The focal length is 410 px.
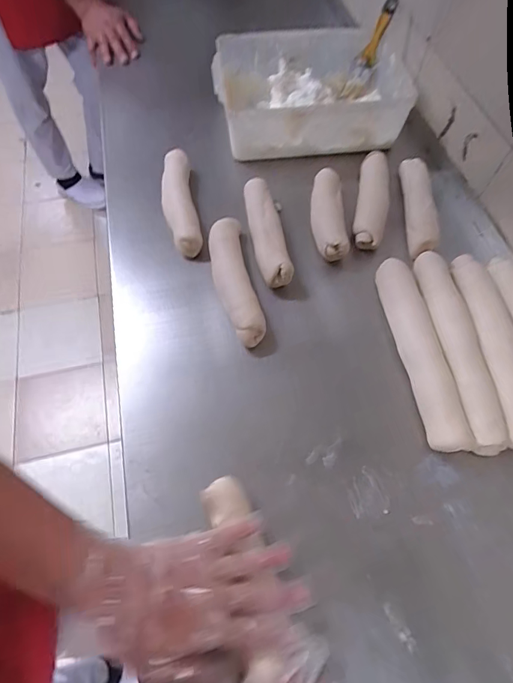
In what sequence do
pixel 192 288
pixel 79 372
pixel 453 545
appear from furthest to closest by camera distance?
pixel 79 372 > pixel 192 288 > pixel 453 545

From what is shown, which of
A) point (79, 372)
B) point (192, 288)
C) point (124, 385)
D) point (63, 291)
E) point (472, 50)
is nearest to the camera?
point (124, 385)

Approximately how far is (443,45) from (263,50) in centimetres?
34.5

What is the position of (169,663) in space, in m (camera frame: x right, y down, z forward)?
(-0.074, 0.273, 0.344)

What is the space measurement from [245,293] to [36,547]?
36.1 cm

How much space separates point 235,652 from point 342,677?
0.108m

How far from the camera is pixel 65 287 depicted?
1.644 meters

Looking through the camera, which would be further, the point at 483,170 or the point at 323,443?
the point at 483,170

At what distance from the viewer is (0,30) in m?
1.392

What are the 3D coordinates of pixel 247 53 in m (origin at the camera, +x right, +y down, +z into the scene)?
(-0.018, -0.583, 0.820)

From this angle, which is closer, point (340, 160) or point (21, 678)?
point (21, 678)

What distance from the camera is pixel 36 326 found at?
1.641 m

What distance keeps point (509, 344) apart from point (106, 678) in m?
1.160

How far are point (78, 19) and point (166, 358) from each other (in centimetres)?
114.5

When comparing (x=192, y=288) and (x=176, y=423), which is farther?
(x=192, y=288)

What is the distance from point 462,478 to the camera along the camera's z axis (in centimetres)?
49.1

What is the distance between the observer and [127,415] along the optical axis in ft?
1.749

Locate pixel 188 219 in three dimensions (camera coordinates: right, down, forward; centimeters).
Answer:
(-10.9, -19.6, 65.6)

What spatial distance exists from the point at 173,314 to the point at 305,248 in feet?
0.782

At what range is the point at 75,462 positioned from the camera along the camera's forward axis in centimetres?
134.3

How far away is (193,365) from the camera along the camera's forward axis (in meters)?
0.563

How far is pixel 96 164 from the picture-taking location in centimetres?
185.5

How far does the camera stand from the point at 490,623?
0.420 metres
